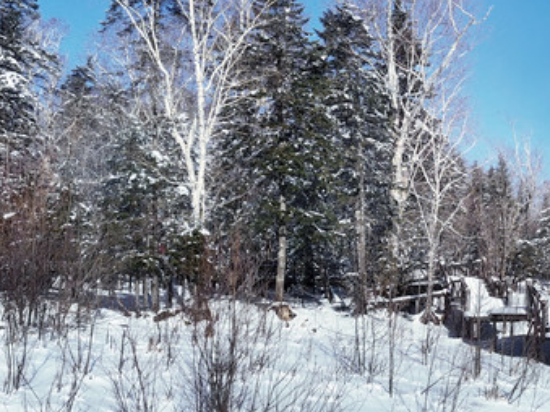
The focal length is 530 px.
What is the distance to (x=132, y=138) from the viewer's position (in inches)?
750

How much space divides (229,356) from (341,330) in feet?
33.2

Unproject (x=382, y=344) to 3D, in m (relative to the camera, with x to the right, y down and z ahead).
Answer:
(2.09, 2.70, 10.08)

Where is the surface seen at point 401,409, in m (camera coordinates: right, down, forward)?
(1.75, 2.80, 7.08)

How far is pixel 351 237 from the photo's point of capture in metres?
20.9

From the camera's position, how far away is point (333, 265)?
23.0 meters

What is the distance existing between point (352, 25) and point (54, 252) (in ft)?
61.1

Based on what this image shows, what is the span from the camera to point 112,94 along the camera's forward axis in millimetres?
25310

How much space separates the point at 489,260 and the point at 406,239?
12.9 ft

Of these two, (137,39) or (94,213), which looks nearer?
(94,213)

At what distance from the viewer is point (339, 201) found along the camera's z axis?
1989cm

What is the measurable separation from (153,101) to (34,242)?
16.9 meters

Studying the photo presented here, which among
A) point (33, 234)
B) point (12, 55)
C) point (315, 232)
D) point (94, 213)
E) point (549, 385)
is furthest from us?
point (12, 55)

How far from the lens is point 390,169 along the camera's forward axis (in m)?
22.3

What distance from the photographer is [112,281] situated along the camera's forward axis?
1433 centimetres

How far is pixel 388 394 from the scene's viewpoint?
25.1ft

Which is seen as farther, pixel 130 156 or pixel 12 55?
pixel 12 55

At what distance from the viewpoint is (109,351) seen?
8.65 m

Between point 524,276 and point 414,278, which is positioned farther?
point 524,276

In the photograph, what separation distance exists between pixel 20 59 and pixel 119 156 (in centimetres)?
1019

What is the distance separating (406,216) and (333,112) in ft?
18.4

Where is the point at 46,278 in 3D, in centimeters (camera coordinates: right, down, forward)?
(-334, 108, 843)

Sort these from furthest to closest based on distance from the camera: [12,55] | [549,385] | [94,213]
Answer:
[12,55] > [94,213] > [549,385]
